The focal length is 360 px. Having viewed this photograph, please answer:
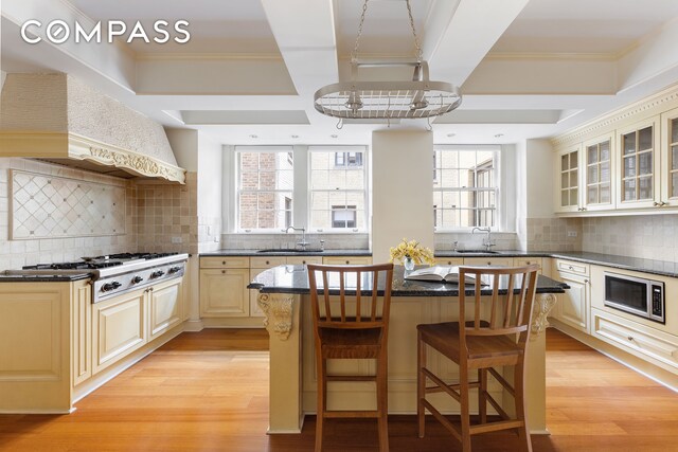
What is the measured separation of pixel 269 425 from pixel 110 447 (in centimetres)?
89

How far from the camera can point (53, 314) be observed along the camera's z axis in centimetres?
240

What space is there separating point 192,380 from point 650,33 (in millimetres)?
4412

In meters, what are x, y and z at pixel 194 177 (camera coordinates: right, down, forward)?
(-1.73, -0.58, 4.32)

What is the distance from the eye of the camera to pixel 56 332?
2.40m

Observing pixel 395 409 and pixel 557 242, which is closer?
pixel 395 409

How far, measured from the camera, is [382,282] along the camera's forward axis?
215 centimetres

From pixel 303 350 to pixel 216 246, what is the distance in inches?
118

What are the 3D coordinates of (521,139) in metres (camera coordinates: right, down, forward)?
(2.43, -1.16, 4.80)

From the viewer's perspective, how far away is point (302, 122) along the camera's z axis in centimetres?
407

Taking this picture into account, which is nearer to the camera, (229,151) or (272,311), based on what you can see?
(272,311)

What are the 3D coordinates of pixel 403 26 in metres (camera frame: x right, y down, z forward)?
(0.46, -1.44, 2.61)

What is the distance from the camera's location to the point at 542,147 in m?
4.79

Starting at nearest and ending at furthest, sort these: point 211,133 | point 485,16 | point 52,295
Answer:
point 485,16 → point 52,295 → point 211,133

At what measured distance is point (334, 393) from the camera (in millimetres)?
2318

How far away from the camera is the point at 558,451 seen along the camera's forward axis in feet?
6.58

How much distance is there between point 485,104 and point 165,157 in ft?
11.1

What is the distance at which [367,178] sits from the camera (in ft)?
17.1

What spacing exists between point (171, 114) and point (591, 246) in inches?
206

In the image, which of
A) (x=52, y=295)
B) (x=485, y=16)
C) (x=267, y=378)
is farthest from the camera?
(x=267, y=378)

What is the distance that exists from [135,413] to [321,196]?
3455 millimetres

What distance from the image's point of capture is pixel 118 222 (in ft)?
13.0

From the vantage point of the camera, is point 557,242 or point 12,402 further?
point 557,242
